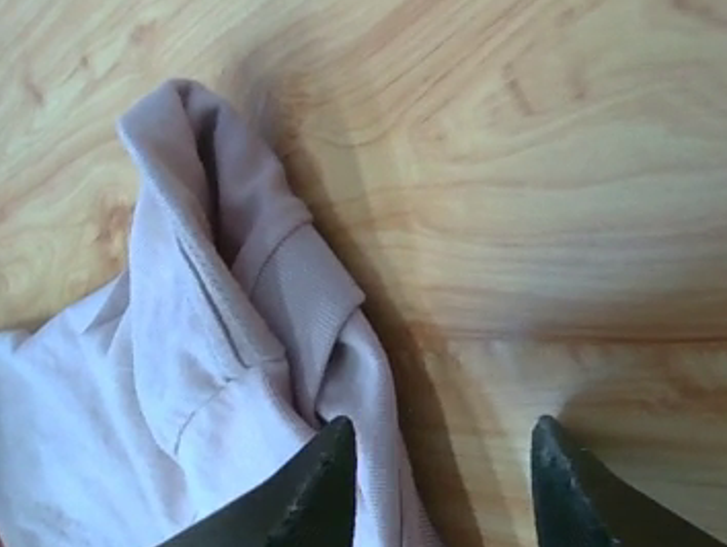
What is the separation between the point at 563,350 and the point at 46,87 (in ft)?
0.788

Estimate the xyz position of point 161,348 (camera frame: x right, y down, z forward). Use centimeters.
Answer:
(-4.8, 1.8, 19.6)

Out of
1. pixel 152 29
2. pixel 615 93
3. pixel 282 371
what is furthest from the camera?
pixel 152 29

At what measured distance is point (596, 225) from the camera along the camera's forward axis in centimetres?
12.6

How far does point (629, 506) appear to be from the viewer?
3.70 inches

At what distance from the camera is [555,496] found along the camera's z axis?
0.378 ft

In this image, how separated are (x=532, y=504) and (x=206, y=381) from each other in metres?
0.081

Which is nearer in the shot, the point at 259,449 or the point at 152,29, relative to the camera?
the point at 259,449

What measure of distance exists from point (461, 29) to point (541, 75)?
0.019 m

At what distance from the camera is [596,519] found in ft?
0.294

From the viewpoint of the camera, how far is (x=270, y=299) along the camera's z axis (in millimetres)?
178

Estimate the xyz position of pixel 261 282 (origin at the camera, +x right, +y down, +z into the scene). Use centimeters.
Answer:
(-2.2, 0.2, 17.9)

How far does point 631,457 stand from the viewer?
0.432 feet

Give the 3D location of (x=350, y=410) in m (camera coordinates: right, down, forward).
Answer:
(-0.003, 0.030, 0.173)

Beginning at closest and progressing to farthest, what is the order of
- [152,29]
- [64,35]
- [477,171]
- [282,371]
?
[477,171] → [282,371] → [152,29] → [64,35]

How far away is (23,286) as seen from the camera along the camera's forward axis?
0.408 metres

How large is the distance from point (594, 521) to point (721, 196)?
0.163 feet

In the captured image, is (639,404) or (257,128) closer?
(639,404)

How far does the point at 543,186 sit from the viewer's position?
133 mm

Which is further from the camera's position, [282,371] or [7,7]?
[7,7]

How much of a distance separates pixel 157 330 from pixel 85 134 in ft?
0.396

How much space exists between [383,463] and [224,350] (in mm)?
41

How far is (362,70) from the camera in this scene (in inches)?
6.41
